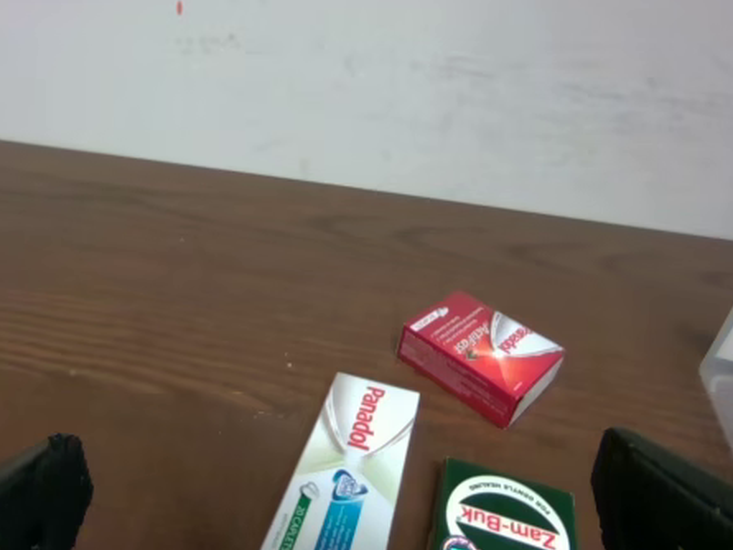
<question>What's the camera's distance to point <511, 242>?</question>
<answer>21.8 inches</answer>
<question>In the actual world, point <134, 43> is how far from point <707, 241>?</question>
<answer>26.0 inches</answer>
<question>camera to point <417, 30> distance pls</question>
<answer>20.5 inches</answer>
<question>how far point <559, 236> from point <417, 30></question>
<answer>10.1 inches</answer>
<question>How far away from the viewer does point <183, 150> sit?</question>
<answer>23.3 inches</answer>
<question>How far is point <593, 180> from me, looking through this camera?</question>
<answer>23.7 inches</answer>
